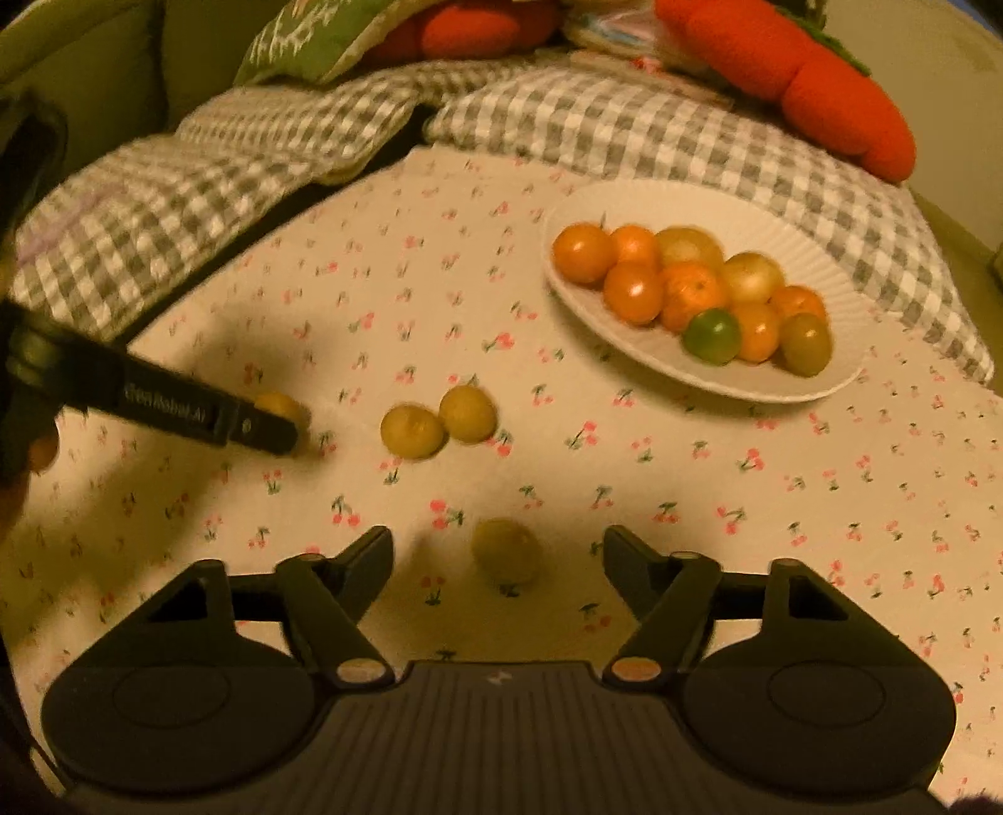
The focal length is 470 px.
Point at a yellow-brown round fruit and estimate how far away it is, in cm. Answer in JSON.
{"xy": [468, 414], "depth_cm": 20.9}
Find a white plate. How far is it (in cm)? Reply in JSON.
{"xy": [656, 205], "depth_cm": 29.2}
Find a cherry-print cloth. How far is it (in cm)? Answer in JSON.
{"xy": [409, 287], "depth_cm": 28.9}
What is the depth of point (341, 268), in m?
0.307
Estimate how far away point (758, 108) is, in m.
0.377
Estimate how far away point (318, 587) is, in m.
0.079
